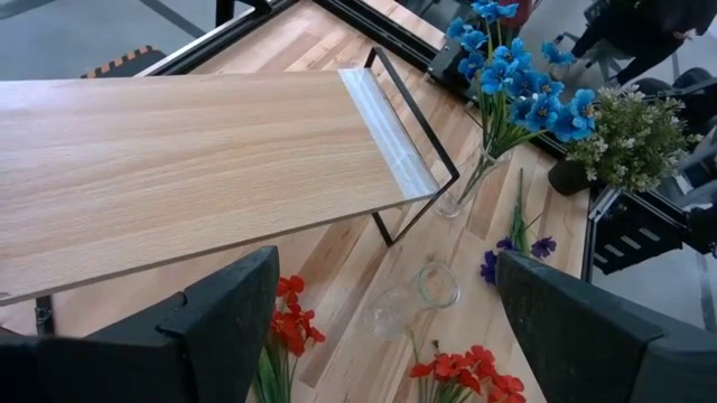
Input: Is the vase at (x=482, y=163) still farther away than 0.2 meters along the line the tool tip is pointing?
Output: yes
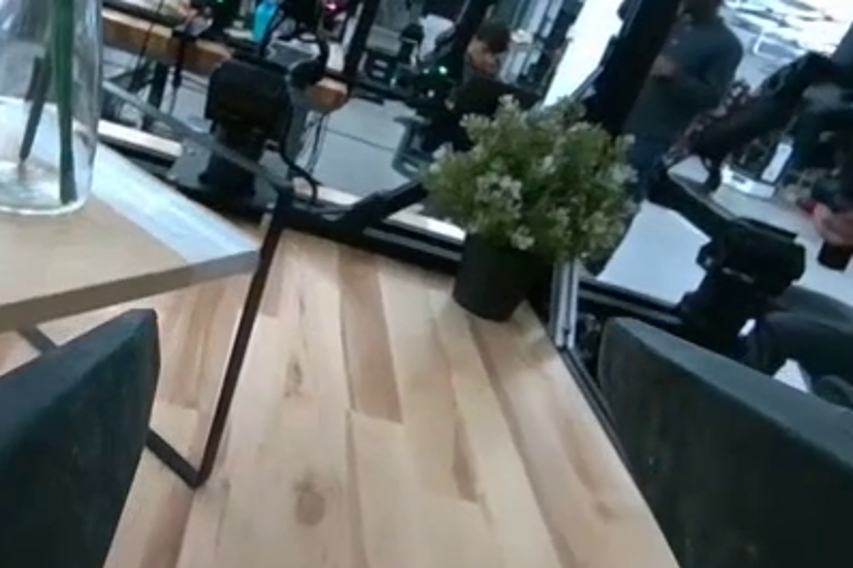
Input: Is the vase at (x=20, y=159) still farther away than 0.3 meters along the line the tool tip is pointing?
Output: no
